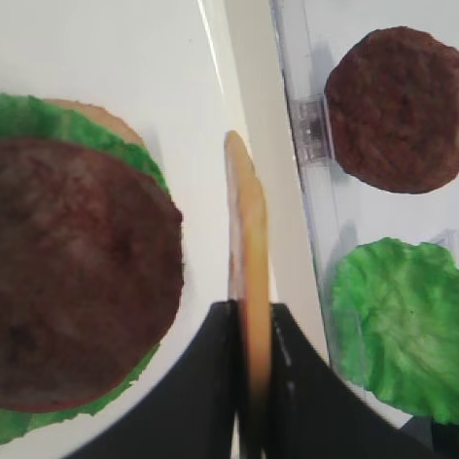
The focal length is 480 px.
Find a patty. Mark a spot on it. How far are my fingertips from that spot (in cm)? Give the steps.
Where the fingertips would meet: pixel (250, 321), depth ~ 12.1 cm
Patty: pixel (404, 91), depth ~ 24.7 cm
Ahead = object depth - fingertip depth = 24.7 - 12.1 = 12.6 cm
Right of the fingertips ~ 8.0 cm
Down from the fingertips ~ -9.0 cm
Straight-line distance = sqrt(ahead**2 + right**2 + down**2) = sqrt(12.6**2 + 8.0**2 + (-9.0)**2) = 17.4 cm
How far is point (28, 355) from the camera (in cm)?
14.3
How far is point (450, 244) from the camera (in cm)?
41.3
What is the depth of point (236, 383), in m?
0.102
